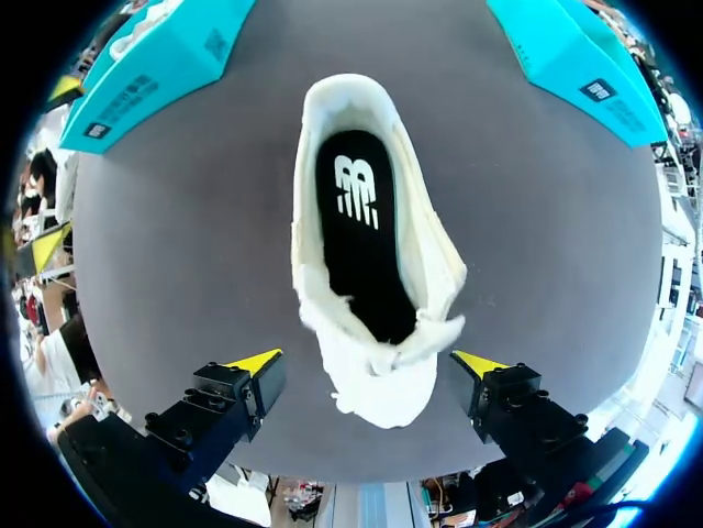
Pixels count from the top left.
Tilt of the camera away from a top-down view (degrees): 8°
